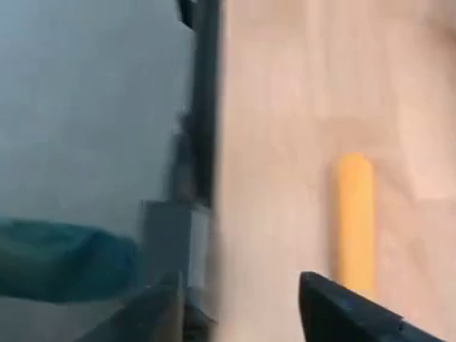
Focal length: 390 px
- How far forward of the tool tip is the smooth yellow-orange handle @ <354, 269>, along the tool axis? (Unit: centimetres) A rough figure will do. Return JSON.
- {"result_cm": 7}
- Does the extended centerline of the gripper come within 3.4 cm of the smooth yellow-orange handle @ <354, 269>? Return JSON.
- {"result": false}
